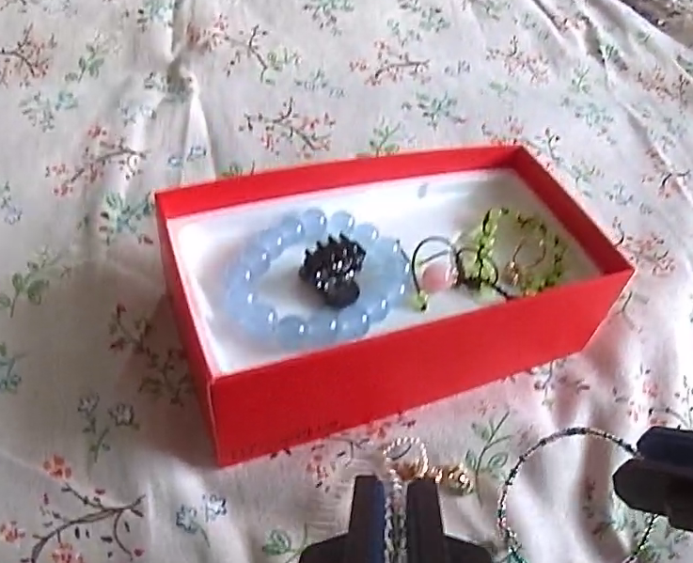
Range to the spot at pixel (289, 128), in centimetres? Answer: 33.7 centimetres
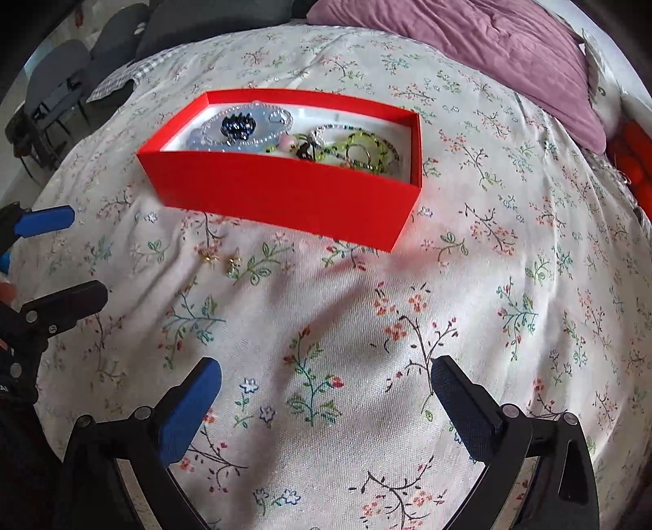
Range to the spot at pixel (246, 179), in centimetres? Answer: 12.4 centimetres
